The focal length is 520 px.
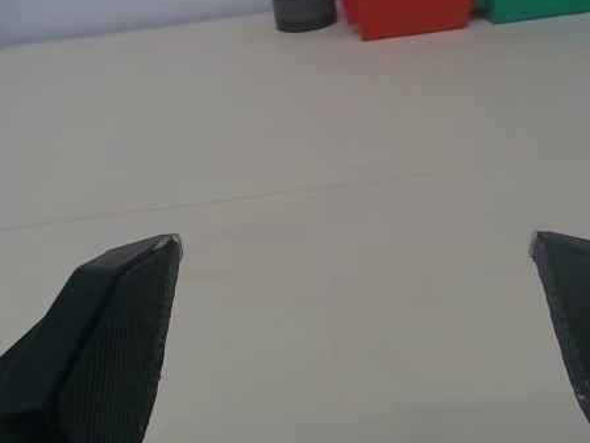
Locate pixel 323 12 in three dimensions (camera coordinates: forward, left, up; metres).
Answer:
(0.587, -0.033, 0.240)

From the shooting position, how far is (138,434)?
8.0 centimetres

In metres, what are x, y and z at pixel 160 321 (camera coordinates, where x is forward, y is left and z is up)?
(0.093, 0.024, -0.018)

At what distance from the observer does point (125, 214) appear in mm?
324

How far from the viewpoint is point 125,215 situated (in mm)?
322

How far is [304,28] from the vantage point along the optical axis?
59.1 cm

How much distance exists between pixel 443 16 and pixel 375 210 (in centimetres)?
33.5

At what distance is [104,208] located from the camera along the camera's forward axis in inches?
13.05

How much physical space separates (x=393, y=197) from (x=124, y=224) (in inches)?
6.28

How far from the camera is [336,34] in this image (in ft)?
1.89

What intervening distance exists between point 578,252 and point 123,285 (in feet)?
0.24

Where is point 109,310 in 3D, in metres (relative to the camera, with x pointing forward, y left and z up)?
(0.072, 0.025, -0.012)

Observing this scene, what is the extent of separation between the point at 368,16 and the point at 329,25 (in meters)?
0.09

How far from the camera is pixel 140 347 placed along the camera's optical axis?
0.269ft

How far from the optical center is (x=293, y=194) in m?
0.32

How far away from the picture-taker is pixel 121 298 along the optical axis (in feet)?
0.25
